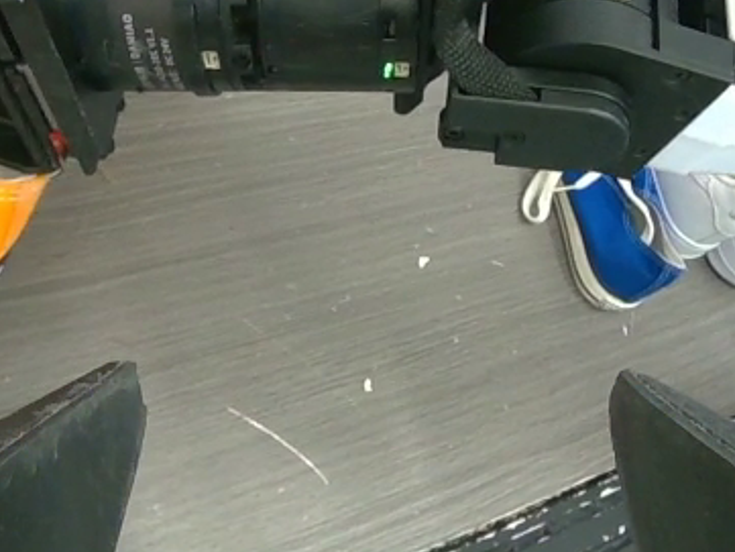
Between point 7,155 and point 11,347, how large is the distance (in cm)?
22.2

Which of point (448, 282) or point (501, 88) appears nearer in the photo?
point (501, 88)

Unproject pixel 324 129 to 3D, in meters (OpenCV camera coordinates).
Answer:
(-0.032, -0.110, 0.600)

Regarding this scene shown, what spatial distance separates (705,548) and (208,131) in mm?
504

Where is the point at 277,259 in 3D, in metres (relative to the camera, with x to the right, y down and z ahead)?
(-0.061, -0.011, 0.549)

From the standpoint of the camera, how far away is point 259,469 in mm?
497

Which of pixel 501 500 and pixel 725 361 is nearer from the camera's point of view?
pixel 501 500

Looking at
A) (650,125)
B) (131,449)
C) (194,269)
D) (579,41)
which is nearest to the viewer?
(131,449)

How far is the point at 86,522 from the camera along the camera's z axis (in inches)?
4.71

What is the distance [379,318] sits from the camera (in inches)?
22.21

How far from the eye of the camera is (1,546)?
0.093 metres

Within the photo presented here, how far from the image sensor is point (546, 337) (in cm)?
61.3

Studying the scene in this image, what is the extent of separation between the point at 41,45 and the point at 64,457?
0.154m

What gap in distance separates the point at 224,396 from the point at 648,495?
1.322ft

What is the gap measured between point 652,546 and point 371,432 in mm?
414

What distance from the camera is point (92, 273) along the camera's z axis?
0.499m

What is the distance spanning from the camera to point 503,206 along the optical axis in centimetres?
63.9

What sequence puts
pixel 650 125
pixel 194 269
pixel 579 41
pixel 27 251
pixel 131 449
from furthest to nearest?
pixel 194 269 → pixel 27 251 → pixel 650 125 → pixel 579 41 → pixel 131 449

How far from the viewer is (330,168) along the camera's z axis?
591mm

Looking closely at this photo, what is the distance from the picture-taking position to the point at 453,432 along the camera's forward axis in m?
0.555

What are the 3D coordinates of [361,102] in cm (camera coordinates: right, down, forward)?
(-0.4, -13.4, 62.1)

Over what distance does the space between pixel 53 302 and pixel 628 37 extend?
0.385 metres
